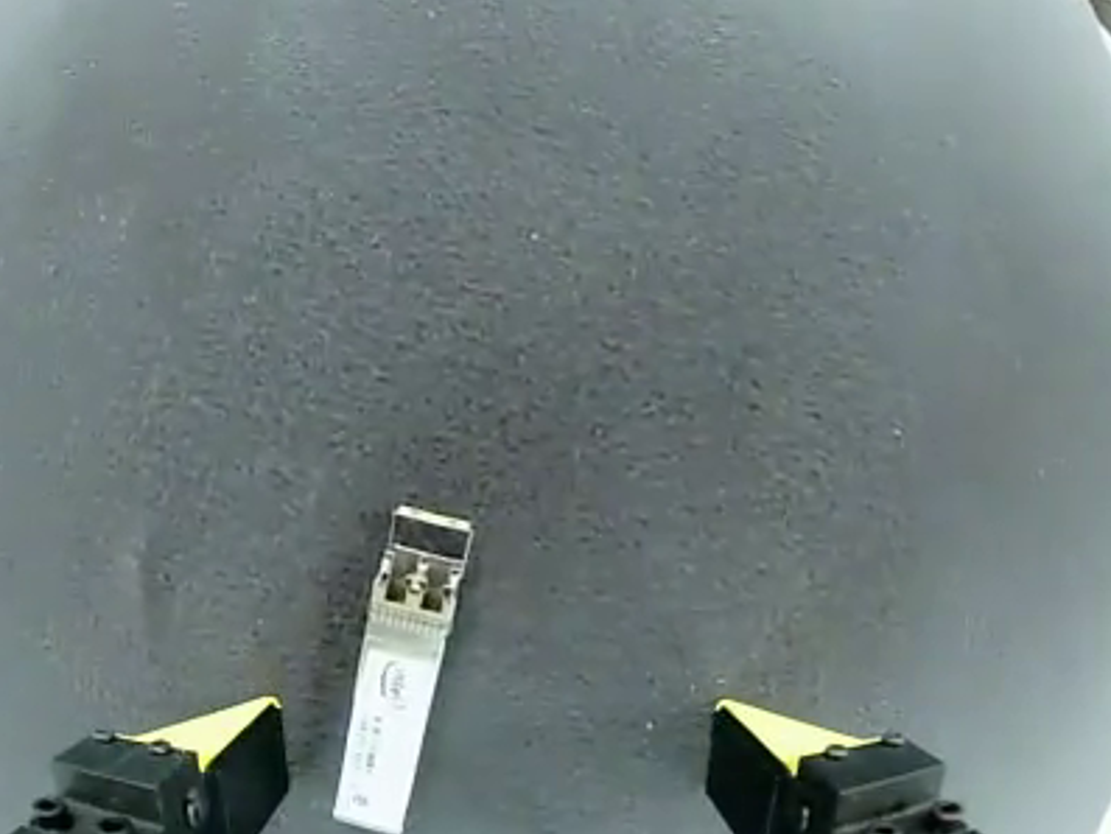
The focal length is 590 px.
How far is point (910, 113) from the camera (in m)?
0.096
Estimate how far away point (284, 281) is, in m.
0.099
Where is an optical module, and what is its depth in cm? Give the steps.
Location: (401, 706)
Opposite edges: (359, 661), (438, 680)
Apparent size = sqrt((438 - 359)^2 + (680 - 661)^2) = 81 px
Physical size: about 1.4 cm
Depth = focal length * physical size / apparent size = 590 * 1.4 / 81 = 10.2 cm
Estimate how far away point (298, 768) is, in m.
0.102
